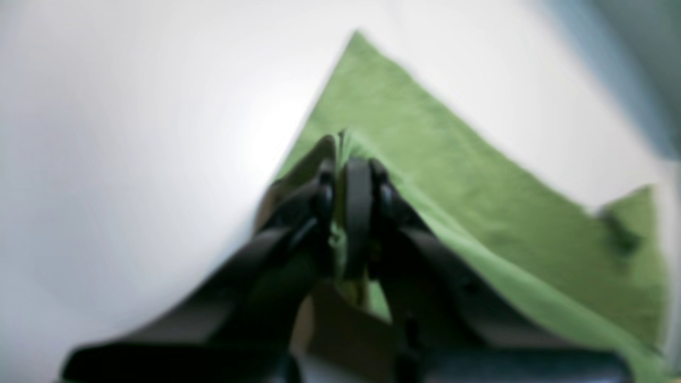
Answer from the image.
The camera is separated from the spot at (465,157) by 31.1 cm.
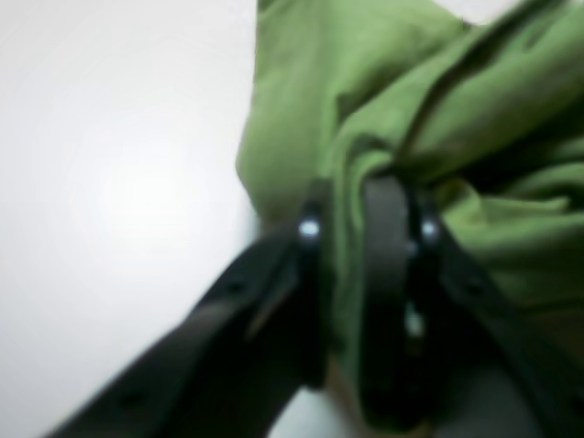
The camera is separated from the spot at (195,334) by 7.5 cm.
